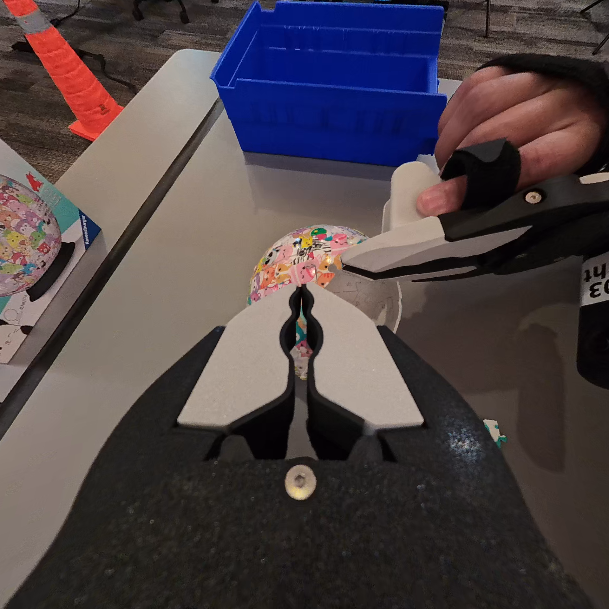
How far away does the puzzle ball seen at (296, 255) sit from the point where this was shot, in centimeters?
17.2 centimeters.
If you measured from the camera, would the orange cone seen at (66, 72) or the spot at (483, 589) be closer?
The spot at (483, 589).
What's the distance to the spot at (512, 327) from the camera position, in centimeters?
27.9 centimeters.
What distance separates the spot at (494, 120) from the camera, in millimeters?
133 millimeters.
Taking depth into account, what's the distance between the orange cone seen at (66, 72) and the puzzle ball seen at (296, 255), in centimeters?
188.9 centimeters.
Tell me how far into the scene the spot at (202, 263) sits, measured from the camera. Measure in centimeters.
32.5 centimeters.
